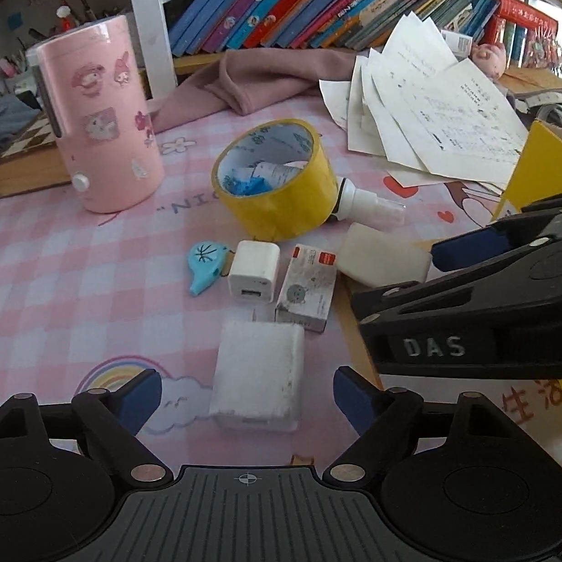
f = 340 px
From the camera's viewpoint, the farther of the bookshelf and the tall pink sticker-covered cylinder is the bookshelf.
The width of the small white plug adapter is 28 millimetres.
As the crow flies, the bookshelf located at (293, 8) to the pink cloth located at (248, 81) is 205 millimetres.
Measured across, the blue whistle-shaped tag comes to 23 millimetres.
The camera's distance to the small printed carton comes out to 204 millimetres.
